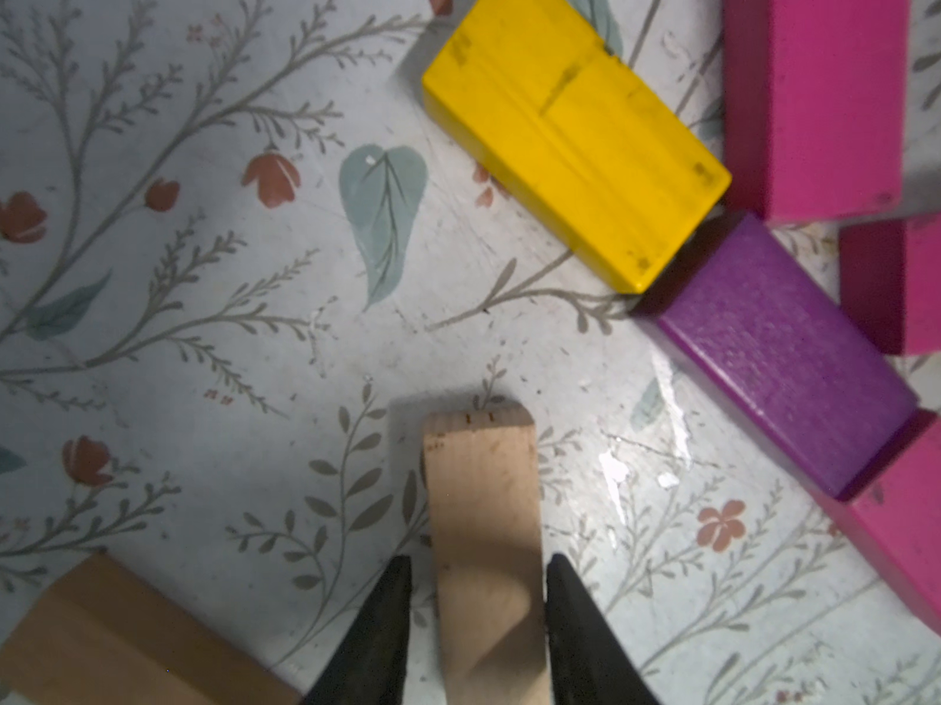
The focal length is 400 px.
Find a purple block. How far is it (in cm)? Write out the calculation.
Location: (736, 306)
Opposite edges: (727, 406), (830, 300)
Apparent size = sqrt((830 - 727)^2 + (406 - 300)^2) = 148 px
Real size ≈ 3.0 cm
Depth = focal length * real size / apparent size = 400 * 3.0 / 148 = 8.1 cm
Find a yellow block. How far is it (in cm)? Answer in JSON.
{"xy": [552, 113], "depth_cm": 7.5}
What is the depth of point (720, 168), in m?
0.079
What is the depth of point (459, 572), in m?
0.086
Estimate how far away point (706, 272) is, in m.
0.081
